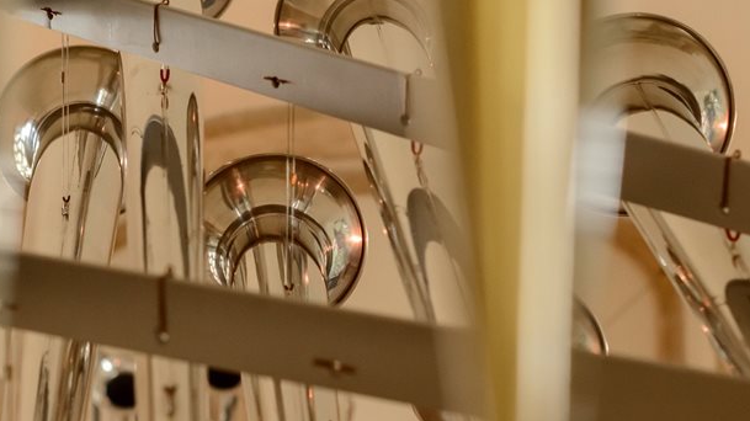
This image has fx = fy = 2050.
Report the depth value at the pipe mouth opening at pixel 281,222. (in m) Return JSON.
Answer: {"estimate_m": 1.42}
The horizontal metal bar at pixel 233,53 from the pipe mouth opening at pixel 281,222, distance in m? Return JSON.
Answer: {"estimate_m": 0.39}
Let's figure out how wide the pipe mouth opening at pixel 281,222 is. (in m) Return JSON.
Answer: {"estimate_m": 0.10}
